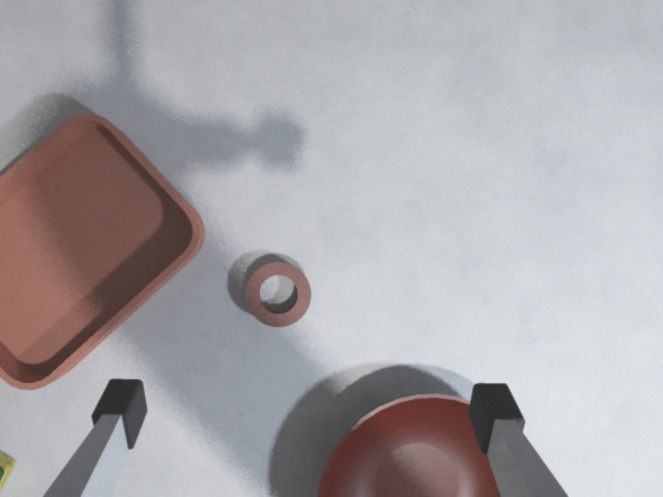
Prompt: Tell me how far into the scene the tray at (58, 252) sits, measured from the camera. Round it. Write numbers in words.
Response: Seventeen inches.

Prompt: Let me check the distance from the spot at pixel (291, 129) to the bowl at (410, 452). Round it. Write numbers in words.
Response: Twelve inches.

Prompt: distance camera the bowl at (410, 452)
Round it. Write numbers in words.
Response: Eighteen inches.

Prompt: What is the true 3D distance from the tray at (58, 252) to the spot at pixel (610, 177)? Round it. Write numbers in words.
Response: Nineteen inches.

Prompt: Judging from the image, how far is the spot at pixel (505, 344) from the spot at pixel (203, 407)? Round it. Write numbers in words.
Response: Eleven inches.

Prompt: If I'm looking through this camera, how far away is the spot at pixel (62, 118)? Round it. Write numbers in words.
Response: Seventeen inches.

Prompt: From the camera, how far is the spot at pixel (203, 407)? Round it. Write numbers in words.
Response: Eighteen inches.

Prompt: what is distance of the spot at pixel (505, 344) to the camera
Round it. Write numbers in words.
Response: Nineteen inches.

